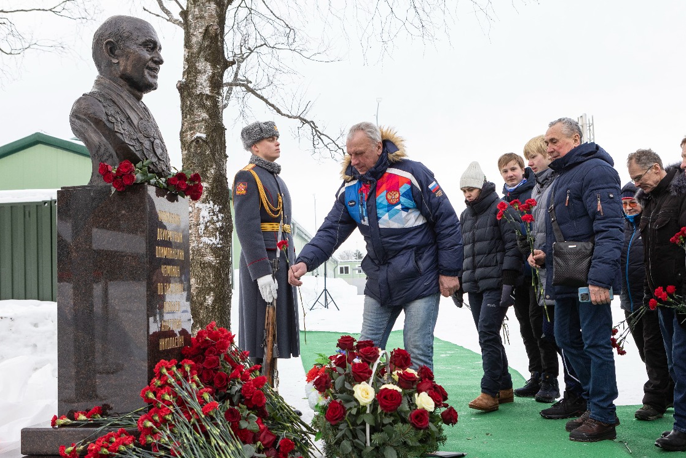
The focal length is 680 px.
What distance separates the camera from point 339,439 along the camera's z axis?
3476 mm

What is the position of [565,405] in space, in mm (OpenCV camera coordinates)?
(1758, 1398, 5370)

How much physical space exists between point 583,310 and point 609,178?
911 millimetres

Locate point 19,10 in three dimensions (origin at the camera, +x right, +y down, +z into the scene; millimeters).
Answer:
(-5159, -3479, 10936)

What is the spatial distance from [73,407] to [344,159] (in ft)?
7.80

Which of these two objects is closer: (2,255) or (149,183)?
(149,183)

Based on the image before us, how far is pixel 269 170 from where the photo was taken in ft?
18.4

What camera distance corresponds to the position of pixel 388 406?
11.1 feet

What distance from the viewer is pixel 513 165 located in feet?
21.5

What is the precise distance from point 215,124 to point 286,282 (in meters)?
2.53

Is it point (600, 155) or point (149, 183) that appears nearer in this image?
point (149, 183)

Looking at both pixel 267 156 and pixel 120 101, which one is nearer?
pixel 120 101

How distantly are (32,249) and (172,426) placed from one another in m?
10.2

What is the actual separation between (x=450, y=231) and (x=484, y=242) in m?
1.64

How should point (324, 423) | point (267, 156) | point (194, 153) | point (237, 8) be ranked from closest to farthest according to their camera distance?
point (324, 423) < point (267, 156) < point (194, 153) < point (237, 8)

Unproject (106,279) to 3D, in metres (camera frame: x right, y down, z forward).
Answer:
(-1.35, 0.29, 3.88)

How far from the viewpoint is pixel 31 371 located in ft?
20.0

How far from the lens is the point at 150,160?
3.96 meters

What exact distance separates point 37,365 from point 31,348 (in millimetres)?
1167

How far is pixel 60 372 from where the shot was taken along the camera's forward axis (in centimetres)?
386

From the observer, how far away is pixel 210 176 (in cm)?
727

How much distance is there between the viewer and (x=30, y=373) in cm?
588

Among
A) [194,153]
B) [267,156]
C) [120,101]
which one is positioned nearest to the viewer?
[120,101]
